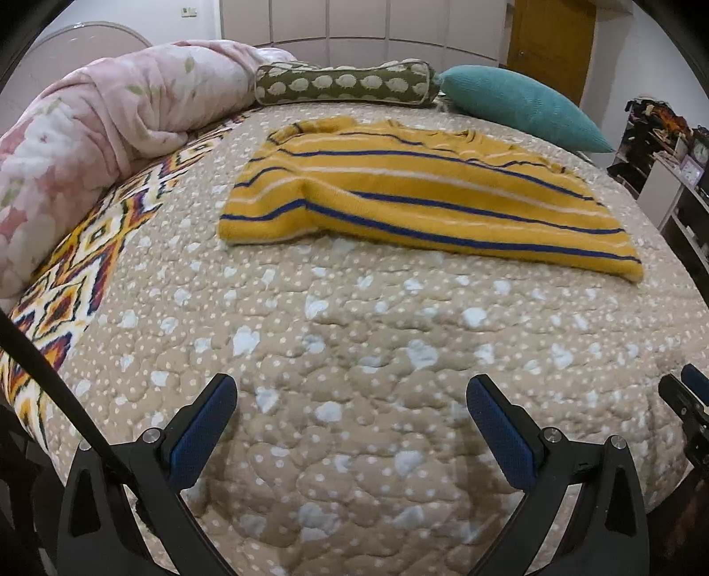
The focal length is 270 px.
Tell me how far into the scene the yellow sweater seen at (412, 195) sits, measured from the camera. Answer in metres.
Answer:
0.207 m.
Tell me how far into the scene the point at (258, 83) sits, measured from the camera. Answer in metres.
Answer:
0.489 m.
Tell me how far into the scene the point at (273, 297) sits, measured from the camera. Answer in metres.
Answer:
0.176 m.
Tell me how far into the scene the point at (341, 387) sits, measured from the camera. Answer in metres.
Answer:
0.138 m.
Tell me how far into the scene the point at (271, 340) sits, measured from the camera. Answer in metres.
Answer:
0.154 m.
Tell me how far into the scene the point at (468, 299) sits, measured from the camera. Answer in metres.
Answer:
0.176 m.
